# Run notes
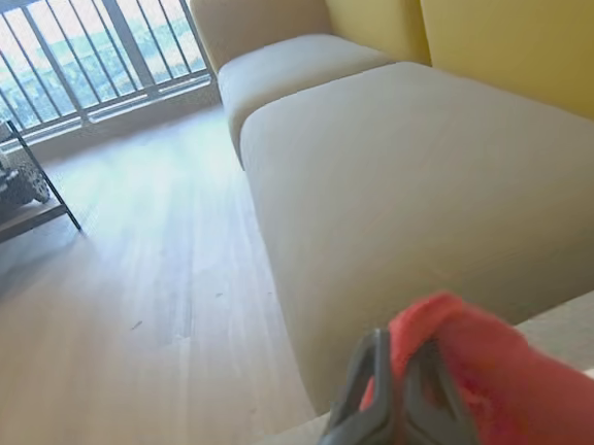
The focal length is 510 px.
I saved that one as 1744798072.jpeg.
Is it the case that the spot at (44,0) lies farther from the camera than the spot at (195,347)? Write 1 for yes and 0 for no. 1
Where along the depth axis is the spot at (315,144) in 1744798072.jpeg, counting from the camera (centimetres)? 102 centimeters.
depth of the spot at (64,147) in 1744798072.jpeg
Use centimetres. 360 centimeters.
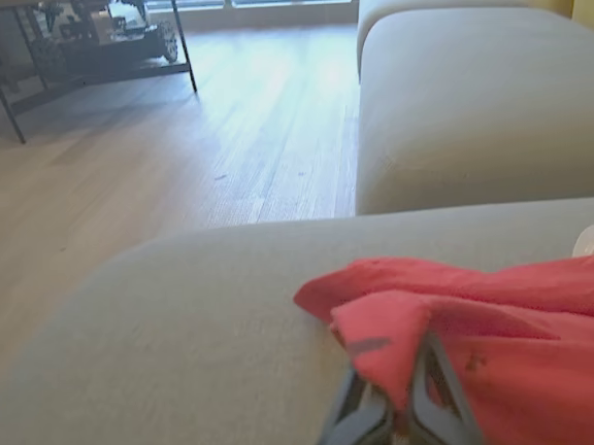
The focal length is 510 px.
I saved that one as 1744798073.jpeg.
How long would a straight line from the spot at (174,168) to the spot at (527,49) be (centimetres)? 107 centimeters.
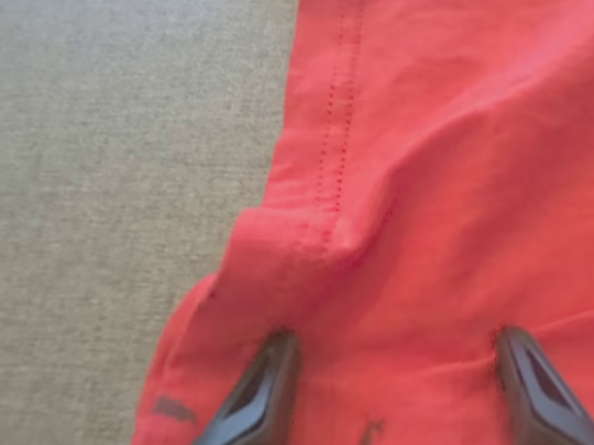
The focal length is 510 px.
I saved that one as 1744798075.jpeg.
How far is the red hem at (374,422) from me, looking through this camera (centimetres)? 9 centimeters.
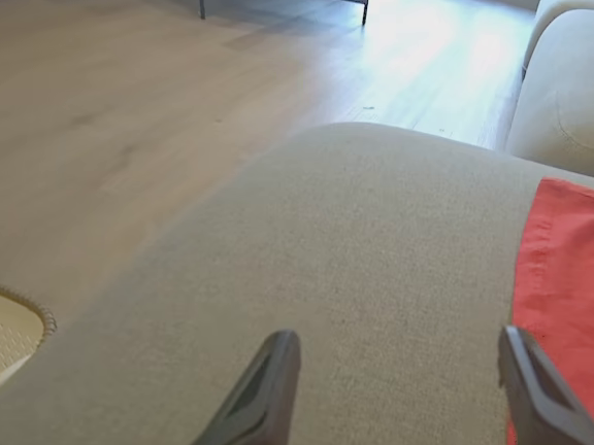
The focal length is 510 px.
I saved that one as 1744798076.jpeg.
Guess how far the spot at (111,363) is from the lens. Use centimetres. 25 centimeters.
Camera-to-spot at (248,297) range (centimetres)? 28 centimeters.
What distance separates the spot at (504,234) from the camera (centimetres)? 32 centimeters.
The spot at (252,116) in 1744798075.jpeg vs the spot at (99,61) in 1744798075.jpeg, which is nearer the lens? The spot at (252,116) in 1744798075.jpeg.
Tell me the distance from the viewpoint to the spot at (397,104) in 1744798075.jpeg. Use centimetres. 12 centimeters.
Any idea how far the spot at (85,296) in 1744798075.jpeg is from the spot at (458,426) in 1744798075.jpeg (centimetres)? 8 centimeters.
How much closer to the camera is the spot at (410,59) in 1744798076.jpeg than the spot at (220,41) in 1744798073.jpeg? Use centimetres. 123 centimeters.
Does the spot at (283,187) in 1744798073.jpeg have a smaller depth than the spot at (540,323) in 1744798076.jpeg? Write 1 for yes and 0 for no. 0
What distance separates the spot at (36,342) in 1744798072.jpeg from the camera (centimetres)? 151 centimeters.
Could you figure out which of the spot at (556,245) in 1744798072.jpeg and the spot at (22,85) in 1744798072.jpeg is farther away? The spot at (22,85) in 1744798072.jpeg.
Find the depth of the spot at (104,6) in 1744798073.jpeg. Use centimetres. 273 centimeters.
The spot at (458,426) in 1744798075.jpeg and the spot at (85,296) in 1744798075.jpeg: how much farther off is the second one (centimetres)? 3 centimeters.
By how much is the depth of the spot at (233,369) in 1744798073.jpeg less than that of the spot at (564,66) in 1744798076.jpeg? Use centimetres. 58 centimeters.
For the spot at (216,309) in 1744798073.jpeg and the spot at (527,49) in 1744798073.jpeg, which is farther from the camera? The spot at (527,49) in 1744798073.jpeg.
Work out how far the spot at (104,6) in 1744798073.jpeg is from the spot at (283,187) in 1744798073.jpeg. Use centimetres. 185 centimeters.
